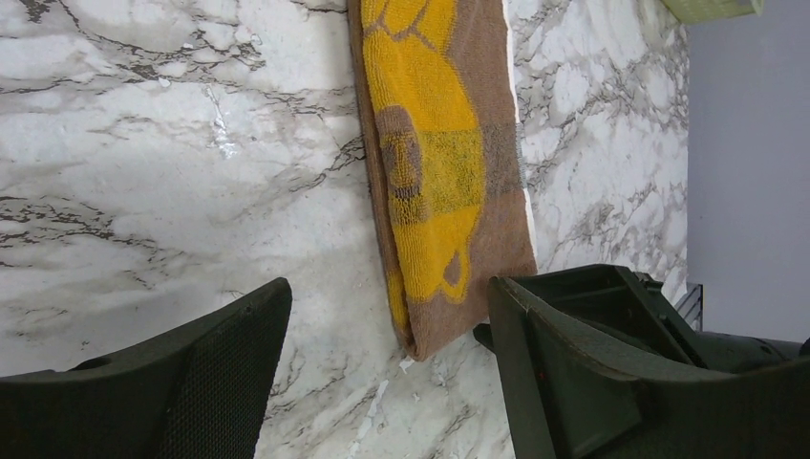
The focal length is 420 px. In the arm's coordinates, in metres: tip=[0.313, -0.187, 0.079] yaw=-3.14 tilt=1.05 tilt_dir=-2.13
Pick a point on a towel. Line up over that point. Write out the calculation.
Towel: at (431, 53)
Spot straight below the gripper: (296, 267)
Error right in the picture: about 0.071 m
Error up in the picture: about 0.114 m
Picture right, in the arm's axes = (cos(yaw), sin(yaw)) = (cos(-3.14), sin(-3.14)) = (-1.000, -0.002)
Picture up, in the arm's axes = (-sin(yaw), cos(yaw)) = (0.002, -1.000)
Move = error right * picture right + error up * picture up = 0.071 * (-1.000, -0.002) + 0.114 * (0.002, -1.000) = (-0.071, -0.114) m
New position = tip + move = (0.313, -0.187) + (-0.071, -0.114) = (0.242, -0.301) m
Distance to move = sqrt((-0.071)^2 + (-0.114)^2) = 0.134 m
Lined up already (within 0.02 m)? 0.134 >= 0.02, so no
